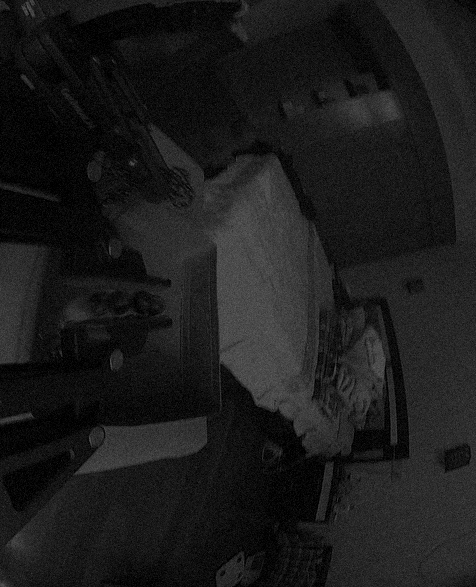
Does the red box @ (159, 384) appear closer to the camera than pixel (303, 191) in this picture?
Yes
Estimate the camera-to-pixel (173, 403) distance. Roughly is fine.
That's 291 mm.
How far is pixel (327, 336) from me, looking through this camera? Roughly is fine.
1322 mm, roughly.
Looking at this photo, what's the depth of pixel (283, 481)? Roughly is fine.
I'd say 1407 mm.
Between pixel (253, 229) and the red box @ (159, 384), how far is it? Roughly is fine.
About 624 mm apart.
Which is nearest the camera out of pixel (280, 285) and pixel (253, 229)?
Pixel (253, 229) is the nearer one.
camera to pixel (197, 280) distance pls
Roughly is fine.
Roughly 369 mm.
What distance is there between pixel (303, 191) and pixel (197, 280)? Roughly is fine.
I get 1667 mm.
